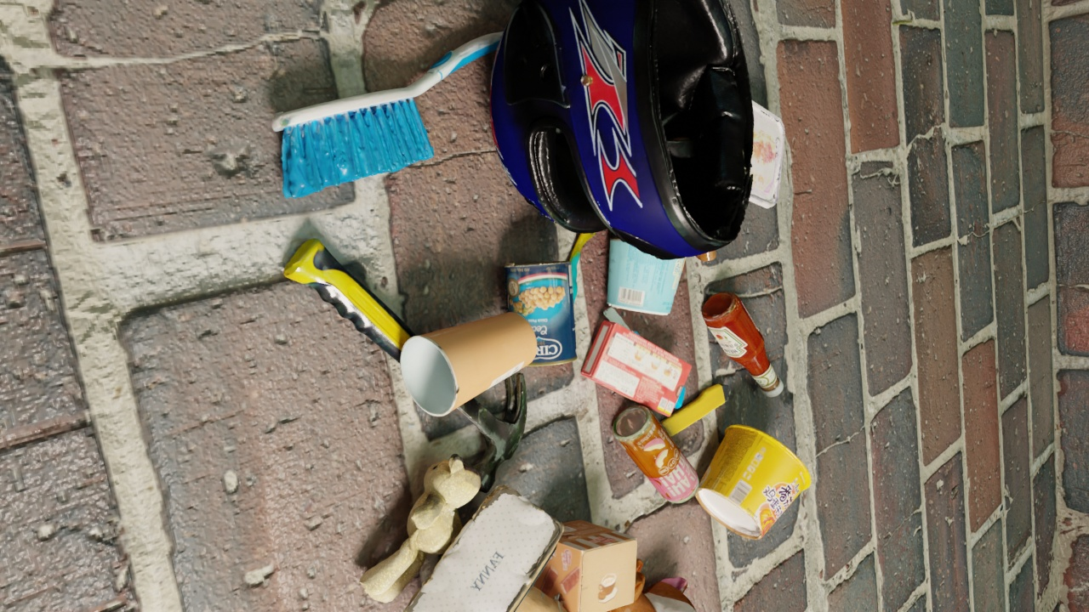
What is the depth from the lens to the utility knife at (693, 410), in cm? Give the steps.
Edges: (664, 429), (723, 390)
Real size across the line of sight ≈ 9.9 cm
Apparent size = √((723 - 664)² + (429 - 390)²) = 71 px
Focal length ≈ 780 px
Depth = focal length · real size / apparent size = 780 · 9.9 / 71 = 108.8 cm
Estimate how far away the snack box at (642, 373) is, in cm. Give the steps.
Edges: (587, 352), (683, 397)
Real size across the line of sight ≈ 13.4 cm
Apparent size = √((683 - 587)² + (397 - 352)²) = 106 px
Depth = focal length · real size / apparent size = 780 · 13.4 / 106 = 98.6 cm
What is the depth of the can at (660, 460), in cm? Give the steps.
Edges: (622, 410), (690, 498)
Real size across the line of sight ≈ 14.5 cm
Apparent size = √((690 - 622)² + (498 - 410)²) = 111 px
Depth = focal length · real size / apparent size = 780 · 14.5 / 111 = 101.9 cm
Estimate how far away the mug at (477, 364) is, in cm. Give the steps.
Edges: (403, 380), (537, 346)
Real size across the line of sight ≈ 13.5 cm
Apparent size = √((537 - 403)² + (380 - 346)²) = 138 px
Depth = focal length · real size / apparent size = 780 · 13.5 / 138 = 76.3 cm
